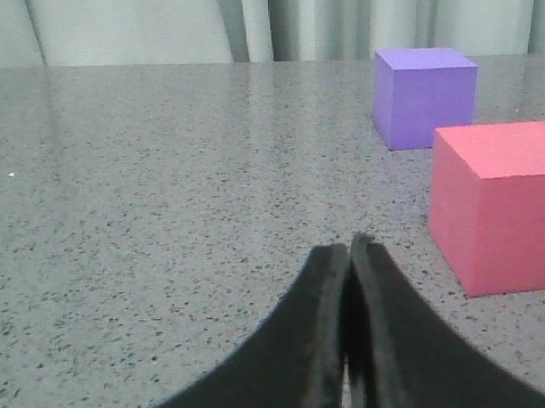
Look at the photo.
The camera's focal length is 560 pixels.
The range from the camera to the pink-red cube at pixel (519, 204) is 9.2 inches.
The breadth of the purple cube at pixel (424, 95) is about 3.1 inches.
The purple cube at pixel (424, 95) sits 15.3 inches from the camera.
